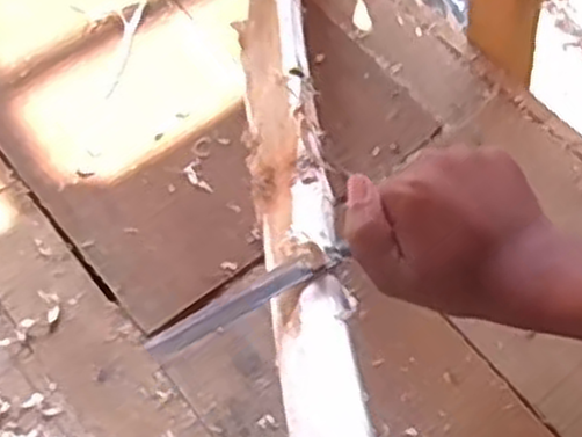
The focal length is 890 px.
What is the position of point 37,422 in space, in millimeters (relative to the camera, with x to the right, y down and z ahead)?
(-168, 138, 615)

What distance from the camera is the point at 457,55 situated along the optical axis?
73.7cm

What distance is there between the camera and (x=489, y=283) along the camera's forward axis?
439 mm

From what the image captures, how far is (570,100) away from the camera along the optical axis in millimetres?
1279

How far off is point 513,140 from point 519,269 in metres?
0.27

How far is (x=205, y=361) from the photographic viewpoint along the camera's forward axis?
62.3cm

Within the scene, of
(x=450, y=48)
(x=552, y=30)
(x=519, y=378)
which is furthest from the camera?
(x=552, y=30)

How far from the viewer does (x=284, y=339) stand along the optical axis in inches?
17.26

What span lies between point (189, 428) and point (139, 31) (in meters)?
0.36

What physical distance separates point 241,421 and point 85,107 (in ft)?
1.00

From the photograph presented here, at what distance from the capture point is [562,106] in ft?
4.22

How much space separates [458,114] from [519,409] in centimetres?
24.7

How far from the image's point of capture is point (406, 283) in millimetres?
446

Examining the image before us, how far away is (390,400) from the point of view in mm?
587

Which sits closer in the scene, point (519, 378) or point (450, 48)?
point (519, 378)

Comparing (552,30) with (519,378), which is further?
(552,30)

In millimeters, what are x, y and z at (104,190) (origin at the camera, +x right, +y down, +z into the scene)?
(-138, -20, 697)

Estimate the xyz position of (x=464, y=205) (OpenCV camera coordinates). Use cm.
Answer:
(8.7, -0.6, 43.7)

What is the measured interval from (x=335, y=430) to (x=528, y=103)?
400 millimetres

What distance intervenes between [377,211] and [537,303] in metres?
0.09

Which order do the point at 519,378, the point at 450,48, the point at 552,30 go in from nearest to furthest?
the point at 519,378 < the point at 450,48 < the point at 552,30

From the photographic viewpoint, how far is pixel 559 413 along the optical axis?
1.862ft
